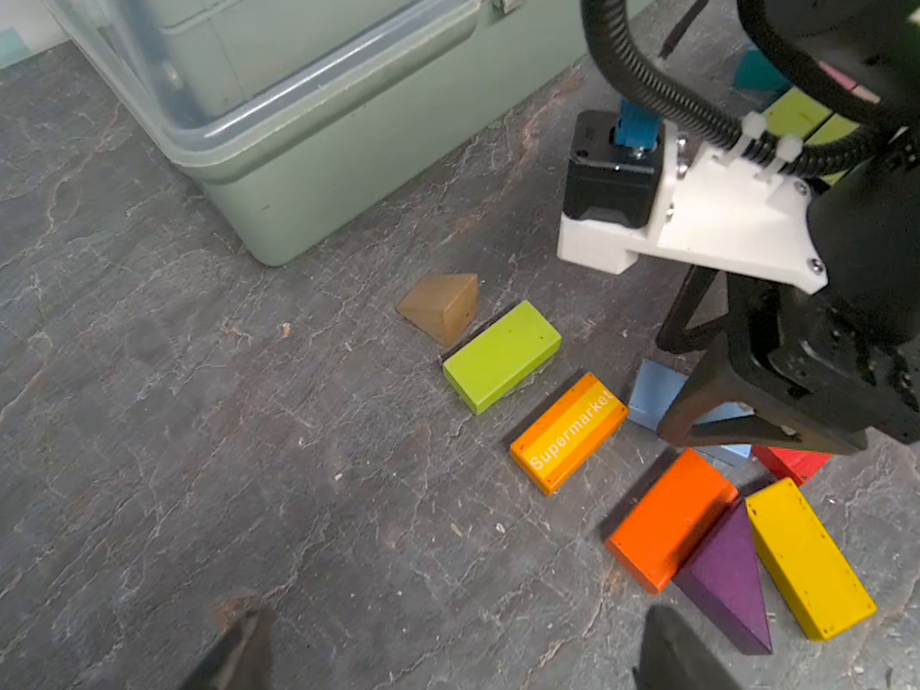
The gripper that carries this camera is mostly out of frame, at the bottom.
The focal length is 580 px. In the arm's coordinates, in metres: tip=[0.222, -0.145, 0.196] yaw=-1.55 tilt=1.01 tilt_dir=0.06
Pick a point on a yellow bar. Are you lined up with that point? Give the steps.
Yellow bar: pixel (809, 559)
Where the gripper would land if lowered straight down: (478, 674)
Offset right in the picture ~ 0.149 m
Offset up in the picture ~ 0.040 m
Picture right, in the arm's axes = (cos(yaw), sin(yaw)) = (cos(-1.55), sin(-1.55)) = (0.021, -1.000)
Picture up, in the arm's axes = (-sin(yaw), cos(yaw)) = (1.000, 0.021)
Move = offset right * picture right + offset up * picture up = 0.149 * (0.021, -1.000) + 0.040 * (1.000, 0.021) = (0.043, -0.148) m
New position = tip + move = (0.222, -0.145) + (0.043, -0.148) = (0.265, -0.293) m
Length of the move = sqrt(0.043**2 + (-0.148)**2) = 0.154 m
Lined up (within 0.02 m)? 0.154 >= 0.02, so no
